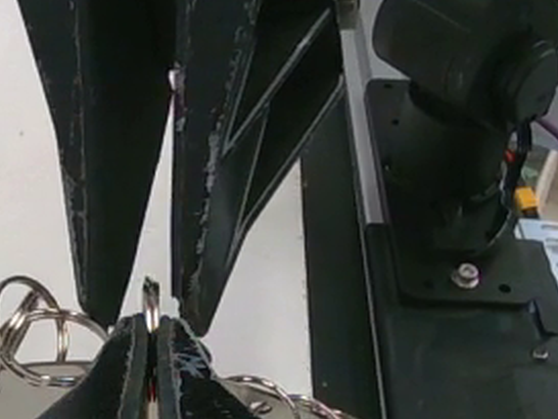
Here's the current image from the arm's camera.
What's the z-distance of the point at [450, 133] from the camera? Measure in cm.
That's 45.3cm.
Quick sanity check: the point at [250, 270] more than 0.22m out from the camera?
Yes.
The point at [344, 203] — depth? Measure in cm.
I'd say 50.3cm.
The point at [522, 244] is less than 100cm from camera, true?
Yes.
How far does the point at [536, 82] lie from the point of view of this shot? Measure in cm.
The camera is 41.1cm from the point at [536, 82].
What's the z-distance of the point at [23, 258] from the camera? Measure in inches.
Looks like 17.0in.
